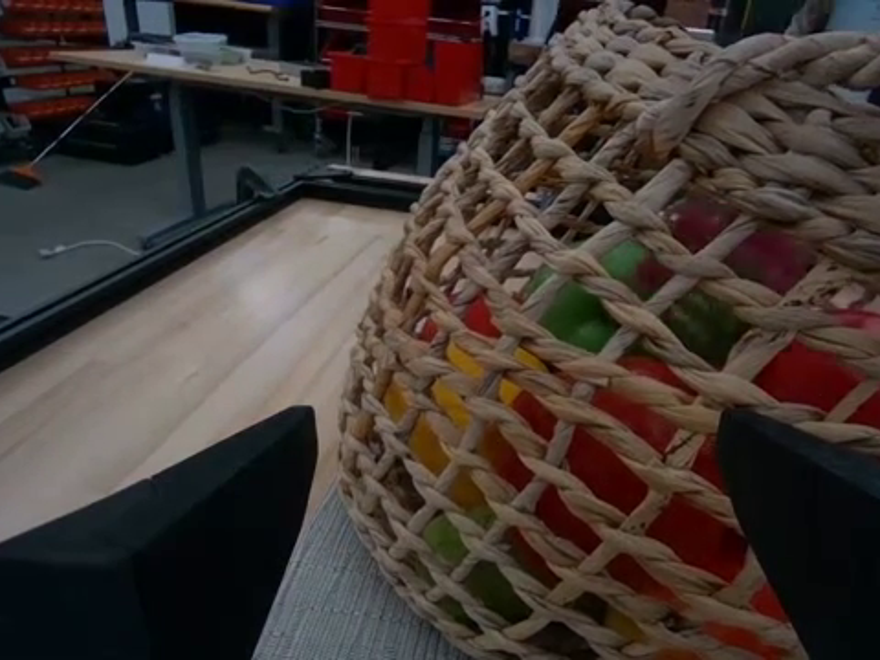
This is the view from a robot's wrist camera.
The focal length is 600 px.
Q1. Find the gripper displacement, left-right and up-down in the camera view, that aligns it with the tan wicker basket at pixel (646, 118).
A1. Right by 29 mm; up by 56 mm.

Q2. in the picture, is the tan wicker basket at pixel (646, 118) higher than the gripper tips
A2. Yes.

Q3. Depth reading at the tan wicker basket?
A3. 136 mm.

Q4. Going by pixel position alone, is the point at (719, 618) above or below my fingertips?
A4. Below.

